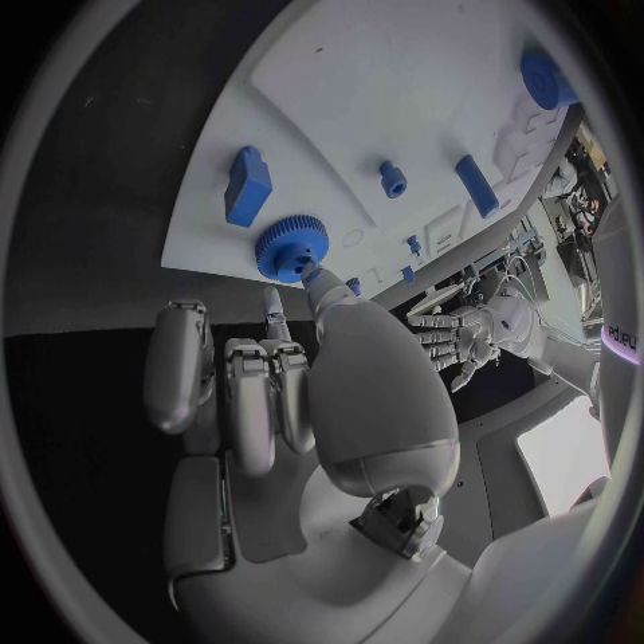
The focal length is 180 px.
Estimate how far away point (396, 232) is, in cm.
18.1
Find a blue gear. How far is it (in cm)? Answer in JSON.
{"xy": [291, 246], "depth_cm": 12.5}
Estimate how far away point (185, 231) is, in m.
0.09
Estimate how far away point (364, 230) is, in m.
0.16
